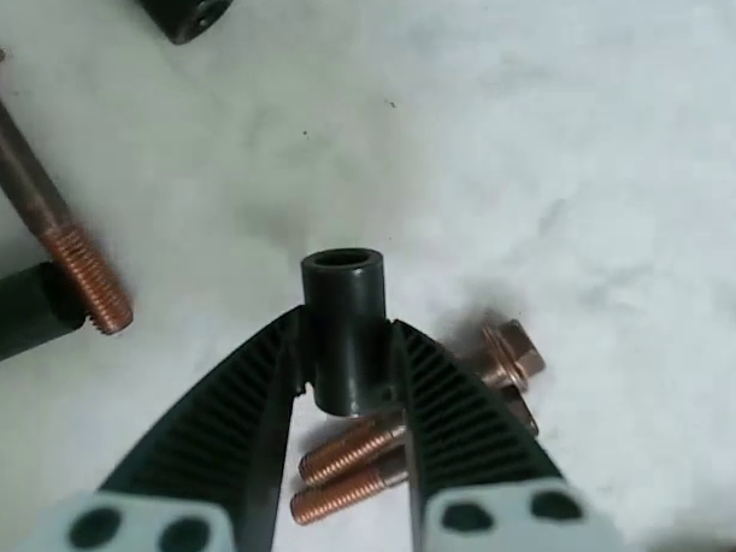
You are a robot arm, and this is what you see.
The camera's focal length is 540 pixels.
Which is the more distant of the surface at column 229, row 429 and the surface at column 265, row 285?
the surface at column 265, row 285
How far into the scene is the surface at column 631, row 171, counting from the camera? Measure in cm.
about 14.1 cm
What's the distance to the surface at column 117, row 287 from the camera position? Measure in cm.
about 14.2 cm
How far is the surface at column 265, row 285 away from the surface at column 184, row 66? Measure in cm.
about 5.7 cm
what is distance between the surface at column 117, row 287 and the surface at column 377, row 159
Measure in cm.
about 7.5 cm
Please report the distance between the lens and the surface at column 404, row 339. Measure in cm.
about 12.1 cm
How far apart are the surface at column 631, row 171 and the surface at column 404, row 339 in real space, point to point? Measure in cm.
about 7.6 cm
